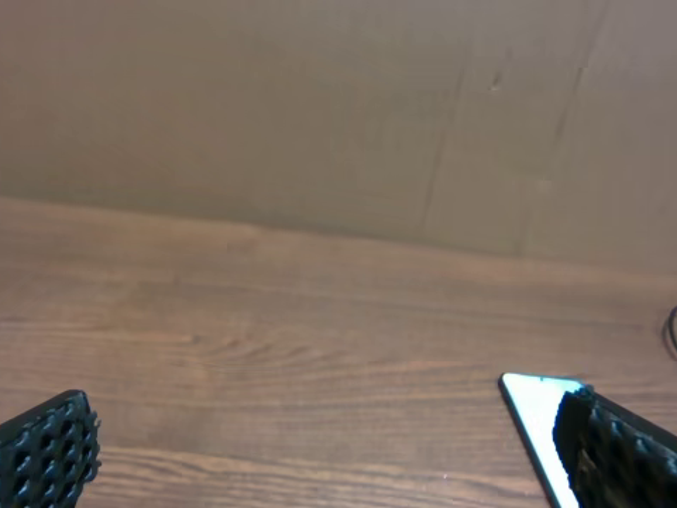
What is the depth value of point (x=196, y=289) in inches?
18.3 inches
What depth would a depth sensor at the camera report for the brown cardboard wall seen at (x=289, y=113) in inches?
22.7 inches
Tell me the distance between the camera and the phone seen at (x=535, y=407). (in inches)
14.8 inches
